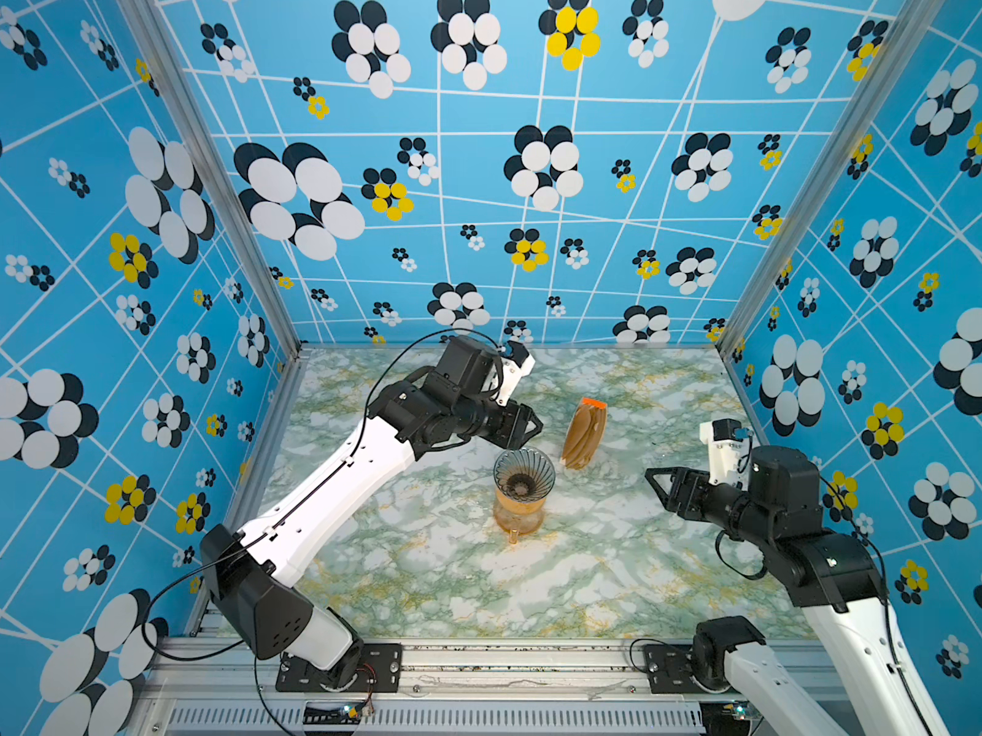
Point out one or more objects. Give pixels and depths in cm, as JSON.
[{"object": "orange glass coffee carafe", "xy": [523, 524], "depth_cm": 91.6}]
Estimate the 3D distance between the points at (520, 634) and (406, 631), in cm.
19.9
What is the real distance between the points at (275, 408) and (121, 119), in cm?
66.7
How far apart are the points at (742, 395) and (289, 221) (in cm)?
118.6
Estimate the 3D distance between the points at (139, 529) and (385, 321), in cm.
69.6
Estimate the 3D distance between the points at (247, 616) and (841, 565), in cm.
58.1
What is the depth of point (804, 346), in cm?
97.9
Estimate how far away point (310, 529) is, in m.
0.433
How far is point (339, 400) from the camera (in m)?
1.119
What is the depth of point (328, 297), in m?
1.159
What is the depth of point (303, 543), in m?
0.429
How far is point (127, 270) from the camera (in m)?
0.697
